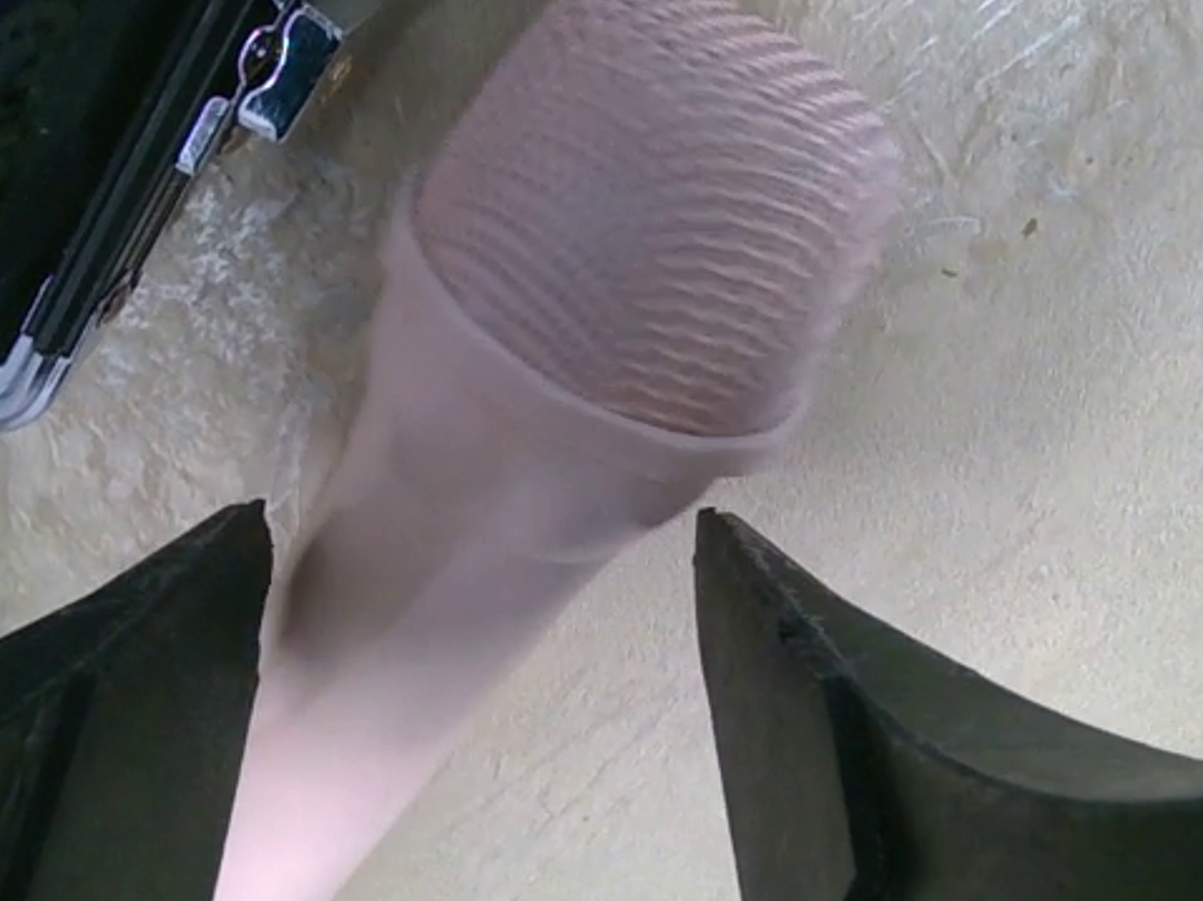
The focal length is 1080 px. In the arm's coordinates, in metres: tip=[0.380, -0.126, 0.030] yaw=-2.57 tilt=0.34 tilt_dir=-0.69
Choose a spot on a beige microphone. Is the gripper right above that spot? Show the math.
Beige microphone: at (636, 229)
Going straight down, the gripper lands at: (481, 530)
Error right in the picture ≈ 0.019 m
Error up in the picture ≈ 0.051 m
Picture right, in the arm's axes = (cos(yaw), sin(yaw)) = (cos(-2.57), sin(-2.57)) = (-0.841, -0.541)
Picture up, in the arm's axes = (-sin(yaw), cos(yaw)) = (0.541, -0.841)
Move = error right · picture right + error up · picture up = 0.019 · (-0.841, -0.541) + 0.051 · (0.541, -0.841) = (0.012, -0.053) m
Goal = tip + move = (0.380, -0.126) + (0.012, -0.053) = (0.392, -0.179) m
Length of the move = √(0.012² + (-0.053)²) = 0.054 m
Lined up (within 0.02 m)? 0.054 ≥ 0.02, so no
